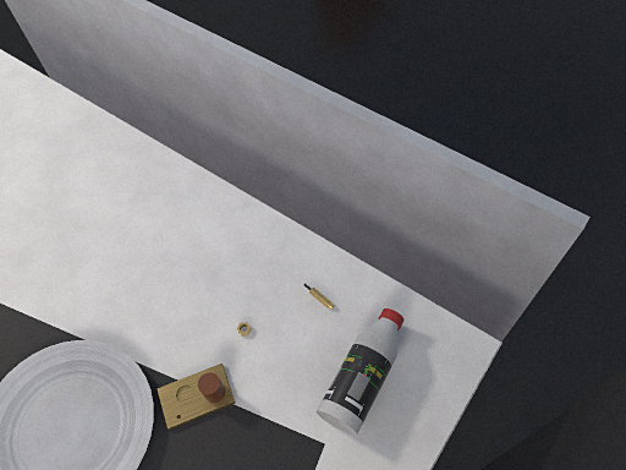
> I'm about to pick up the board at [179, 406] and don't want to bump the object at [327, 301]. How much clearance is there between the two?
5.8 inches
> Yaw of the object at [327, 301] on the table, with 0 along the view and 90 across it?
44 deg
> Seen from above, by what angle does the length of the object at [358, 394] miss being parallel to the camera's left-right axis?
60 deg
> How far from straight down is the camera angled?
30 deg
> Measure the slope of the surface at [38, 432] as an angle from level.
0 deg
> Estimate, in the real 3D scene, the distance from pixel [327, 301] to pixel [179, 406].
9.0 inches
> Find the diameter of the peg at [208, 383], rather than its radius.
1.0 inches
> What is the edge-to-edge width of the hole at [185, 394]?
0.9 inches
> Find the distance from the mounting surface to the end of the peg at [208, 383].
1.6 inches
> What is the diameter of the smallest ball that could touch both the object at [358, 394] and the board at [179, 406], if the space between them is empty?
4.1 inches
